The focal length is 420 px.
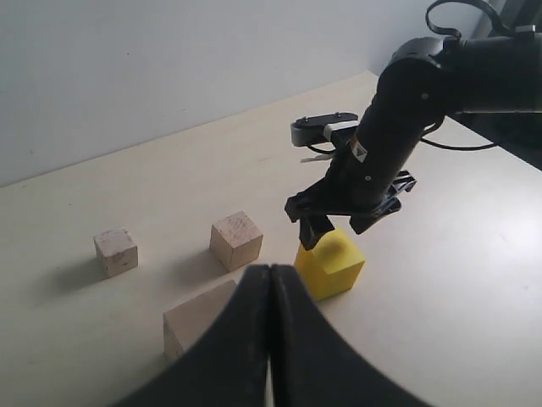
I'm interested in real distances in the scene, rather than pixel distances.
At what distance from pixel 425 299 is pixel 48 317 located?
469 mm

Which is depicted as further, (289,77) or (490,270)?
(289,77)

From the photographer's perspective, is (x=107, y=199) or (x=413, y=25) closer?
(x=107, y=199)

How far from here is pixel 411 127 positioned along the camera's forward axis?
376 mm

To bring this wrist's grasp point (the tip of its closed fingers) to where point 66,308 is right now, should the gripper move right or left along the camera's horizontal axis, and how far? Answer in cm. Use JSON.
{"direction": "left", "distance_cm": 23.5}

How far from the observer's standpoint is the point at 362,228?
19.00 inches

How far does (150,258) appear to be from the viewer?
55.2 cm

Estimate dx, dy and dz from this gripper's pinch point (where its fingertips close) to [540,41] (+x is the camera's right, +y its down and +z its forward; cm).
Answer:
(20.0, -13.8, 19.3)

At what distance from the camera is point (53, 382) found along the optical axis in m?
0.423

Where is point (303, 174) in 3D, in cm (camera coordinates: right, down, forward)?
(6.0, -1.8, 73.0)

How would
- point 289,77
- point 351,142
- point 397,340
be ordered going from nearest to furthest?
point 351,142, point 397,340, point 289,77

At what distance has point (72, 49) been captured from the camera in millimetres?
559

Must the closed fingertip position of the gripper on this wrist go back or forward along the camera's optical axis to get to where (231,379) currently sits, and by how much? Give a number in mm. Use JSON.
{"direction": "back", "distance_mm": 55}

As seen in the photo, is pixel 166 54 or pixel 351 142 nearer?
pixel 351 142

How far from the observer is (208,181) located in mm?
679

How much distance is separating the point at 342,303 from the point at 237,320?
486 mm

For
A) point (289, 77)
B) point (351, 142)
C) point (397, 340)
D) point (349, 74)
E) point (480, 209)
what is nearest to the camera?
point (351, 142)

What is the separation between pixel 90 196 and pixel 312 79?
54.7cm

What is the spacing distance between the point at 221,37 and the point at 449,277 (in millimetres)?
521

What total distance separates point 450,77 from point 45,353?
0.477m

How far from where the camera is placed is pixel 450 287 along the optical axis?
23.21 inches

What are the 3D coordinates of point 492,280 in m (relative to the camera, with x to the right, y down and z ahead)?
(0.324, 0.139, 0.612)

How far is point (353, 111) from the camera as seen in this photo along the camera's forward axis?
3.008 ft

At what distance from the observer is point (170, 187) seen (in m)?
0.656

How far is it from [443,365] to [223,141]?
0.493 m

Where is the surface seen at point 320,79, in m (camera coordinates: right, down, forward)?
(0.118, -0.242, 0.963)

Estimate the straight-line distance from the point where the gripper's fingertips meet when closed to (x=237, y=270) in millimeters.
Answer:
448
